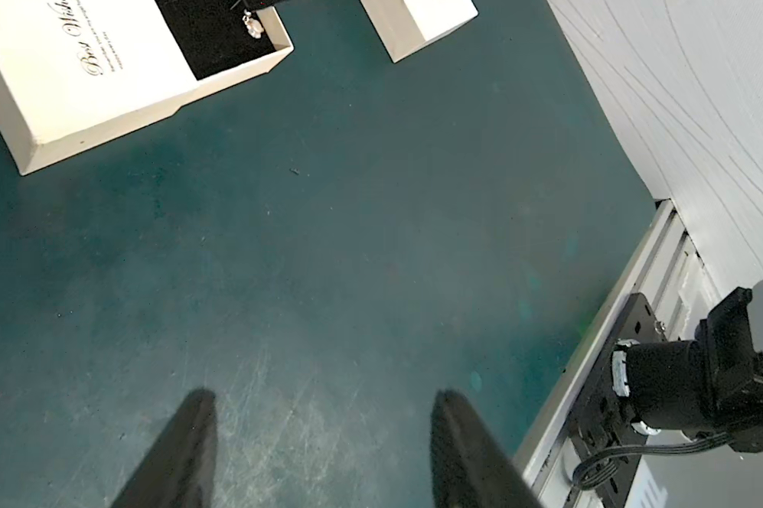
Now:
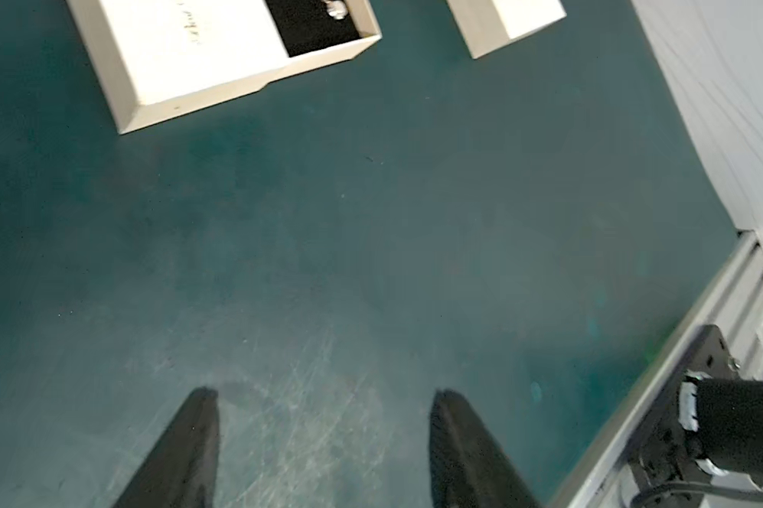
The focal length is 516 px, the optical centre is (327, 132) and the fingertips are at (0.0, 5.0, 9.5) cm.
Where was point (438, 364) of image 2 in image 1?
[377, 367]
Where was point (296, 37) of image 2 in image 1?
[206, 57]
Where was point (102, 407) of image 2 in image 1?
[16, 466]
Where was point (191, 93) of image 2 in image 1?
[95, 126]
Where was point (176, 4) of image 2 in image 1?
[71, 36]
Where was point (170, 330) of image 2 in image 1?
[89, 375]
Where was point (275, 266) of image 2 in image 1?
[202, 293]
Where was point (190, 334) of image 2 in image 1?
[112, 376]
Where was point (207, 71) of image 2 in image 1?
[109, 103]
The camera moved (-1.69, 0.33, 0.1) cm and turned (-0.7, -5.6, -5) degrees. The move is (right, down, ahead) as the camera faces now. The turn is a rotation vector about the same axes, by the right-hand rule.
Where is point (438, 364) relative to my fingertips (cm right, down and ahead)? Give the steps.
Match in image 1: (377, 367)
Lens distortion: small
Corrected for the turn = (377, 367) rotated by (0.7, 5.6, 5) degrees = (407, 368)
Parallax in x = 407 − 438 = -31 px
Pixels from centre = 407 − 327 = 80 px
Depth = (focal length × move right − pixels from centre × move ahead) / parallax = (516 × (-1.69) − 80 × 0.1) / (-31) = (-872.04 − 8) / (-31) = -880.04 / (-31) = 28.4 cm
Right of the camera ≈ 6.1 cm
Down from the camera ≈ 12.0 cm
From the fingertips = (right, down, depth) − fingertips = (6.1, 12.0, 28.4) − (0.0, 5.0, 9.5) = (6.1, 7.0, 18.9) cm
Between the fingers? no
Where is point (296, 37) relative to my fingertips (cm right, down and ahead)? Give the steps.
Match in image 1: (206, 57)
Lens distortion: small
Corrected for the turn = (206, 57) rotated by (0.7, 5.6, 5) degrees = (265, 44)
Parallax in x = 265 − 296 = -31 px
Pixels from centre = 265 − 327 = -62 px
Depth = (focal length × move right − pixels from centre × move ahead) / parallax = (516 × (-1.69) − (-62) × 0.1) / (-31) = (-872.04 − (-6.2)) / (-31) = -865.84 / (-31) = 27.9 cm
Right of the camera ≈ -1.7 cm
Down from the camera ≈ -4.9 cm
From the fingertips = (right, down, depth) − fingertips = (-1.7, -4.9, 27.9) − (0.0, 5.0, 9.5) = (-1.7, -9.9, 18.4) cm
Between the fingers? no
